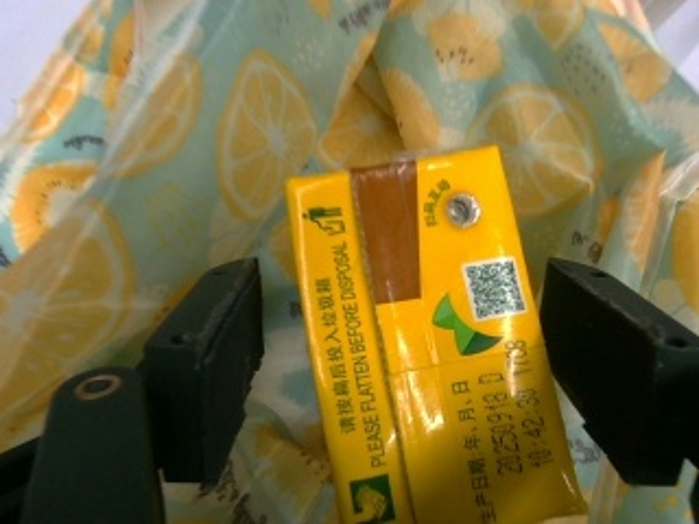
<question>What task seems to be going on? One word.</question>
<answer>Grasping</answer>
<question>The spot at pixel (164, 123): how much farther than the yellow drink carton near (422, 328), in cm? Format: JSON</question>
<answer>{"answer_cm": 2.3}</answer>
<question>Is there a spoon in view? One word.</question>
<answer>No</answer>
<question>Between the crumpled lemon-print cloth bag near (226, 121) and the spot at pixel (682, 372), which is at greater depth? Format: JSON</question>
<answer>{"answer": "crumpled lemon-print cloth bag near (226, 121)"}</answer>
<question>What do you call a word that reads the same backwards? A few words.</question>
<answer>A palindrome</answer>
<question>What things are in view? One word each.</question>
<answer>Carton, fabric, gripper</answer>
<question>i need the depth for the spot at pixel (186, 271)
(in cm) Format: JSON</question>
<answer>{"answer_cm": 12.5}</answer>
